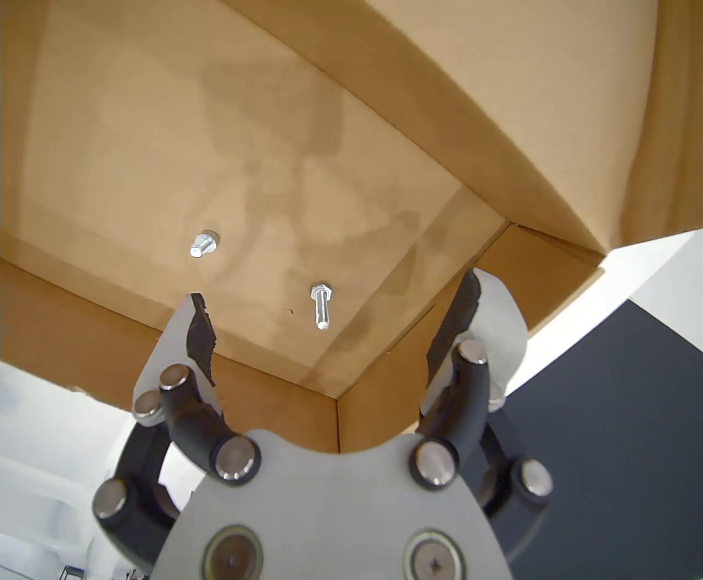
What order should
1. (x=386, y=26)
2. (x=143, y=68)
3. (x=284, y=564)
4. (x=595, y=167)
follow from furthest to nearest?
(x=143, y=68) > (x=595, y=167) > (x=386, y=26) > (x=284, y=564)

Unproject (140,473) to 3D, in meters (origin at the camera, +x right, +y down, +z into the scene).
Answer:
(-0.050, 0.049, 0.065)

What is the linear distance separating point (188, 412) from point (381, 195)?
13.6cm

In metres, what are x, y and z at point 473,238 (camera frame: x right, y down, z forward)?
(0.088, -0.028, 0.167)

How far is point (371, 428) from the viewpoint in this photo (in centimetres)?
18.8

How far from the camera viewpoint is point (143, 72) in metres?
0.120

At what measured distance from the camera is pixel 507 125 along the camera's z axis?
0.080 meters

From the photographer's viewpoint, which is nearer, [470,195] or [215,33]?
[215,33]

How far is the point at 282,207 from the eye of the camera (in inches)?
6.12

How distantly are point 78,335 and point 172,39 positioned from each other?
0.179 metres

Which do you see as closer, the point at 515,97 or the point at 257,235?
the point at 515,97

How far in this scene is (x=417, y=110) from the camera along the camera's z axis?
10.3cm

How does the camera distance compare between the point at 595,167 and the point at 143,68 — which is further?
the point at 143,68

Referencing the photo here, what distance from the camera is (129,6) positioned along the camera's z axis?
106mm

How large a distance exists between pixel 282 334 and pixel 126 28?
192 mm

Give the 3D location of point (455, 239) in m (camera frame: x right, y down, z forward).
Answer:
(0.076, -0.027, 0.167)

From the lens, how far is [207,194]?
5.93 inches

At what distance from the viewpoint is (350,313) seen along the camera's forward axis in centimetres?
19.4

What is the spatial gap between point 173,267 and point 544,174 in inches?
7.96

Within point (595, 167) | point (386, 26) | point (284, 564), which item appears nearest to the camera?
point (284, 564)

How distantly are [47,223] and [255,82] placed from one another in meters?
0.155

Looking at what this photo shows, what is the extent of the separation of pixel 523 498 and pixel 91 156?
229 millimetres

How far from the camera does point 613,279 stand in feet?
0.612
